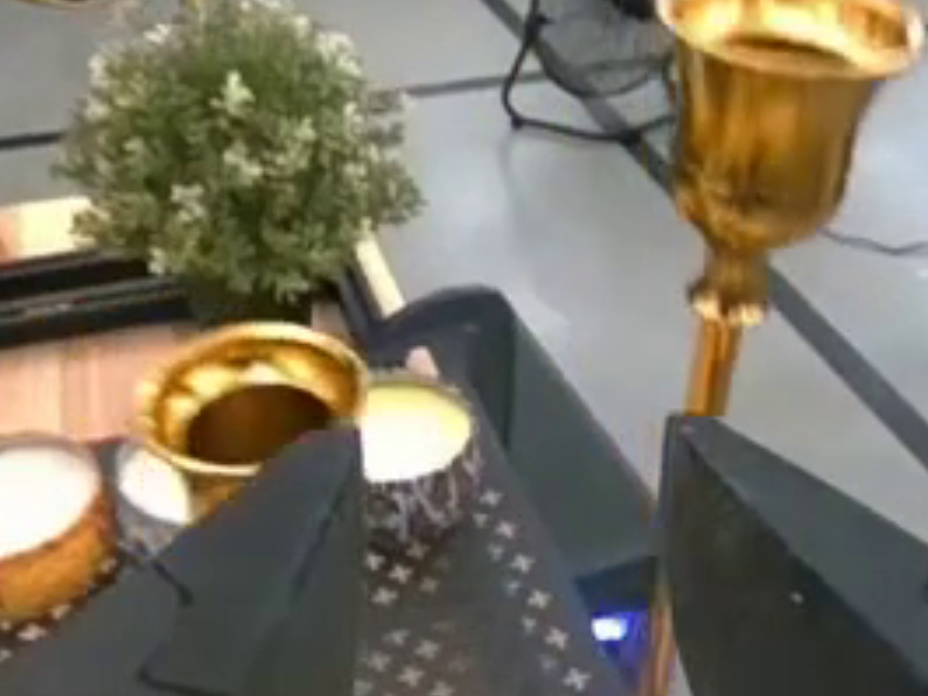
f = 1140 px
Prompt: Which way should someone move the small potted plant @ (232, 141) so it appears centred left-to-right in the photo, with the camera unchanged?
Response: right

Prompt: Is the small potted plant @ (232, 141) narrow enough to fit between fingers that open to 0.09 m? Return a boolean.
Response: false

